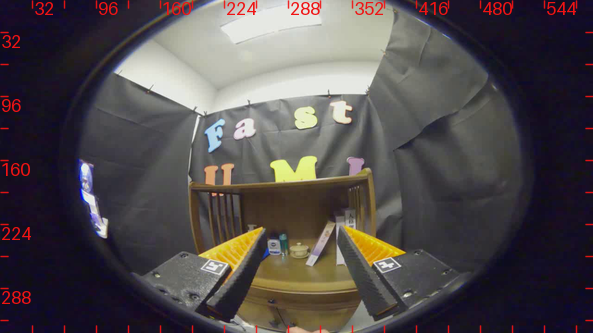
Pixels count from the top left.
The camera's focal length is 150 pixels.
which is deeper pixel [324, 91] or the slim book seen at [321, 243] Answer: pixel [324, 91]
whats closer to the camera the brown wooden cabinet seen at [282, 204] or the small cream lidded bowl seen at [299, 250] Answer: small cream lidded bowl
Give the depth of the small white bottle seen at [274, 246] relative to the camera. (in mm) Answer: 624
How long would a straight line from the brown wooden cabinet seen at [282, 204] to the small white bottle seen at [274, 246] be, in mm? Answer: 239
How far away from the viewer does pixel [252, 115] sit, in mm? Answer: 1222
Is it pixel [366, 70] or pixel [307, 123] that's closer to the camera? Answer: pixel [307, 123]
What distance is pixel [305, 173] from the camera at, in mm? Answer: 1041
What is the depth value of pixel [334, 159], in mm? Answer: 1068
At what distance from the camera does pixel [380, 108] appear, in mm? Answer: 1036
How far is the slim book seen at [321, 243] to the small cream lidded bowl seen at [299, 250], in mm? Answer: 138
